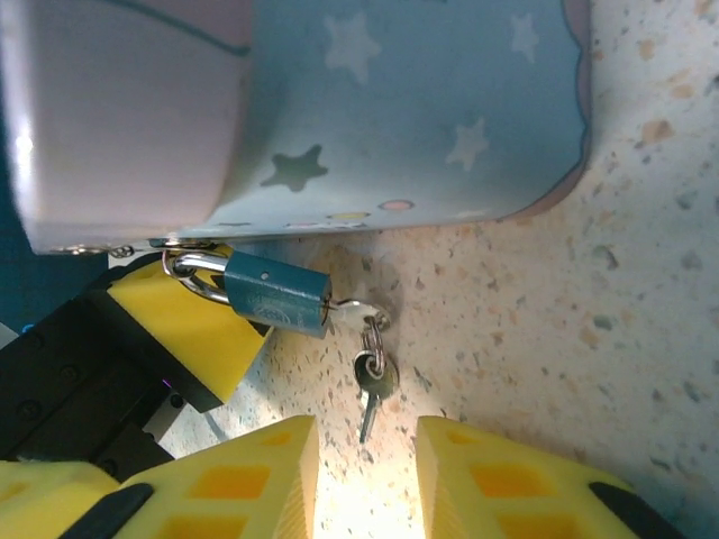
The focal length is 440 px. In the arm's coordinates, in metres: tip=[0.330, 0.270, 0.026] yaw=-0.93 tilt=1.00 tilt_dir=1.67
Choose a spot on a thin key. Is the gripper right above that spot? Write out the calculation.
Thin key: at (380, 387)
Where the gripper would land: (428, 419)
Gap right in the image ~ -0.017 m
Gap up in the image ~ 0.004 m
Image right, in the arm's axes = (cos(yaw), sin(yaw)) = (cos(-0.93), sin(-0.93)) = (0.598, -0.802)
Image up, in the arm's axes = (-sin(yaw), cos(yaw)) = (0.802, 0.598)
Move = gap right * image right + gap up * image up = -0.017 * (0.598, -0.802) + 0.004 * (0.802, 0.598) = (-0.007, 0.016) m
Target = tip + move = (0.330, 0.270) + (-0.007, 0.016) = (0.323, 0.286) m
Distance to move = sqrt((-0.007)**2 + 0.016**2) = 0.017 m
Lined up (within 0.02 m)? 0.017 < 0.02, so yes
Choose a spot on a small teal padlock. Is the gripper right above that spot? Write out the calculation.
Small teal padlock: at (271, 292)
Where the gripper would land: (428, 419)
Gap right in the image ~ -0.034 m
Gap up in the image ~ 0.030 m
Image right, in the arm's axes = (cos(yaw), sin(yaw)) = (cos(-0.93), sin(-0.93)) = (0.598, -0.802)
Image up, in the arm's axes = (-sin(yaw), cos(yaw)) = (0.802, 0.598)
Move = gap right * image right + gap up * image up = -0.034 * (0.598, -0.802) + 0.030 * (0.802, 0.598) = (0.004, 0.045) m
Target = tip + move = (0.330, 0.270) + (0.004, 0.045) = (0.334, 0.315) m
Distance to move = sqrt(0.004**2 + 0.045**2) = 0.045 m
Lined up (within 0.02 m)? 0.045 >= 0.02, so no
